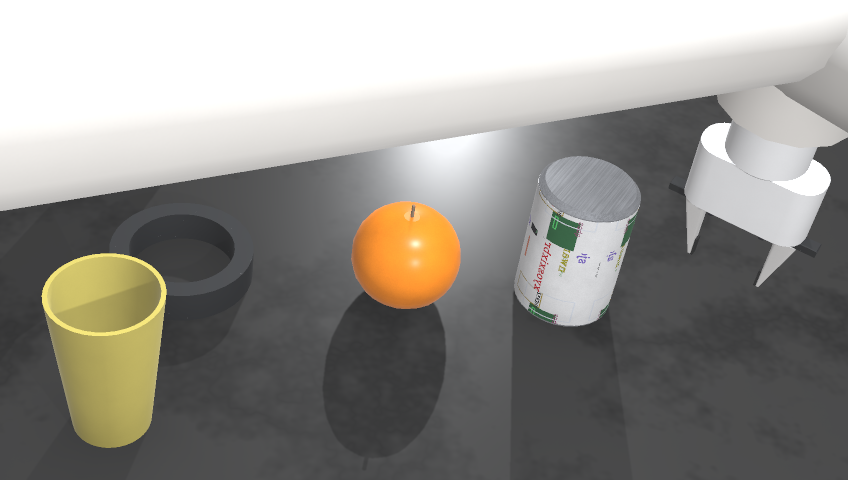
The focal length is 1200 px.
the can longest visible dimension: 5.0 inches
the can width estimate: 2.8 inches
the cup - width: 2.4 inches
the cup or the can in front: the cup
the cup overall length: 4.9 inches
